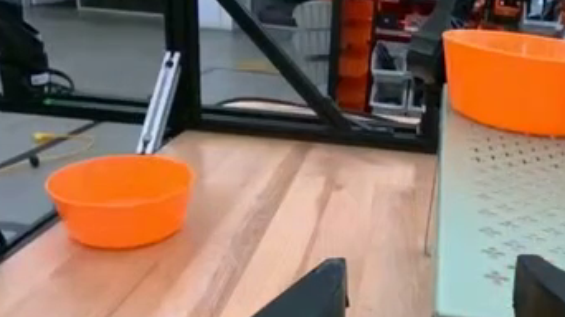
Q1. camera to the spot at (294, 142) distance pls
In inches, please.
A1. 30.9 in

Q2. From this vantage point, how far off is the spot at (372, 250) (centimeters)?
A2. 49.0 cm

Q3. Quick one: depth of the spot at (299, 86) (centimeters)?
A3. 78.4 cm

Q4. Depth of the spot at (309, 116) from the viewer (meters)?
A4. 0.848 m

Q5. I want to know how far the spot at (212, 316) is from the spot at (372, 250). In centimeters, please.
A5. 16.6 cm

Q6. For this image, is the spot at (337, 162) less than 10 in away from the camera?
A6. No

